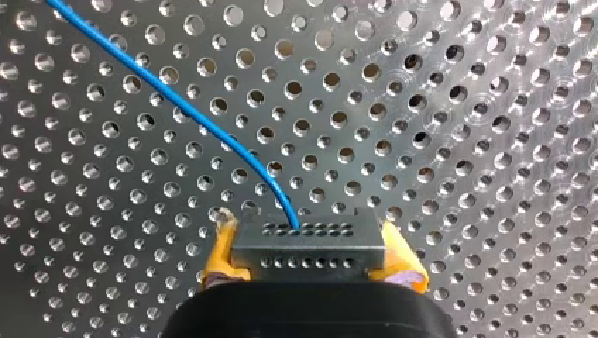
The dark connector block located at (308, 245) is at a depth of 4.7 inches.
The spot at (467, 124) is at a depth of 8.7 inches.
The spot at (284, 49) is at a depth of 8.3 inches.
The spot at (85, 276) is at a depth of 10.5 inches.
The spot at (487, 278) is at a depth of 10.1 inches.
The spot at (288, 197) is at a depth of 9.6 inches.
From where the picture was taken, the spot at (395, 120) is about 8.7 inches away.
